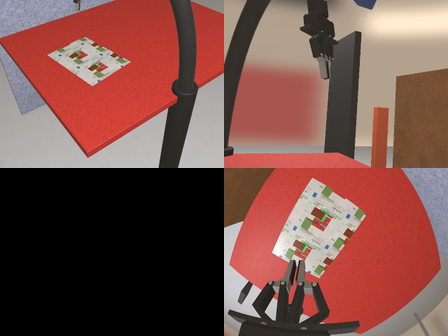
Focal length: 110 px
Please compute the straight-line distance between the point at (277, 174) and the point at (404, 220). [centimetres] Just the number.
48.4

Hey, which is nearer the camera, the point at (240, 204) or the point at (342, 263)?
point at (342, 263)

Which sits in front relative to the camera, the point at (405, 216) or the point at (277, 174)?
point at (277, 174)

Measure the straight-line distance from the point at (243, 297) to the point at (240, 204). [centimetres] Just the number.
112.3

